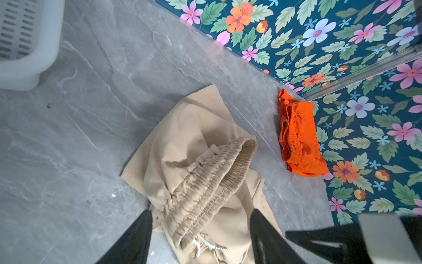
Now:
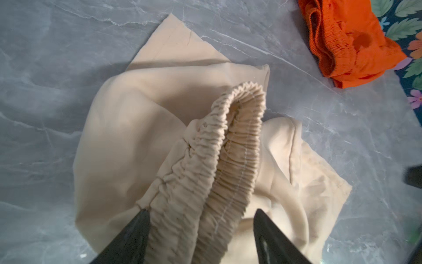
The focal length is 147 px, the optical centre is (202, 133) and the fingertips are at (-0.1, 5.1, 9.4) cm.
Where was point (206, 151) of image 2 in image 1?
[228, 156]
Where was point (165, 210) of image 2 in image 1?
[201, 175]
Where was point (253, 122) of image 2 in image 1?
[248, 155]
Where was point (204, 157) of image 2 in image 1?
[227, 158]
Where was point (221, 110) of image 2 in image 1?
[240, 143]
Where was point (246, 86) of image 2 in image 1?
[251, 138]
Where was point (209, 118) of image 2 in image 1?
[231, 144]
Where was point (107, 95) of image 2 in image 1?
[182, 111]
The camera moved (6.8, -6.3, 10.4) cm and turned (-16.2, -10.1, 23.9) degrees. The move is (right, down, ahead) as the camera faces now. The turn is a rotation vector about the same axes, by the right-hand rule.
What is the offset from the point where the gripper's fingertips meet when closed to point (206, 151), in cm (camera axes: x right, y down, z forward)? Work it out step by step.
Match in image 1: (228, 156)
Lens distortion: small
With the camera's turn undone = (228, 156) rotated by (16.2, 10.1, -23.9) degrees = (254, 96)
Parallax in y = 96 − 151 = -55 px
Pixels from centre = 96 − 133 = -37 px
Depth = (focal length × move down − pixels from centre × move ahead) / parallax = (147 × (-6.3) − (-37) × 10.4) / (-55) = (-926.1 − (-384.8)) / (-55) = -541.3 / (-55) = 9.8 cm
Right of the camera = (x − centre x) × depth / focal length = (206 − 202) × 9.8 / 147 = 0.3 cm
Down from the camera = (y − centre y) × depth / focal length = (151 − 133) × 9.8 / 147 = 1.2 cm
Offset = (right, down, depth) − fingertips = (0.3, 1.2, 9.8) − (-0.1, 5.1, 9.4) = (0.4, -3.9, 0.4) cm
Between the fingers? no
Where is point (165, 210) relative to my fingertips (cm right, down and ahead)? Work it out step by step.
Match in image 1: (201, 175)
Lens distortion: small
With the camera's turn undone = (201, 175) rotated by (16.2, 10.1, -23.9) degrees = (235, 125)
Parallax in y = 125 − 210 = -85 px
Pixels from centre = 125 − 133 = -8 px
Depth = (focal length × move down − pixels from centre × move ahead) / parallax = (147 × (-6.3) − (-8) × 10.4) / (-85) = (-926.1 − (-83.2)) / (-85) = -842.9 / (-85) = 9.9 cm
Right of the camera ≈ -2.5 cm
Down from the camera ≈ 4.8 cm
Offset = (right, down, depth) − fingertips = (-2.5, 4.8, 9.9) − (-0.1, 5.1, 9.4) = (-2.4, -0.3, 0.5) cm
Between the fingers? maybe
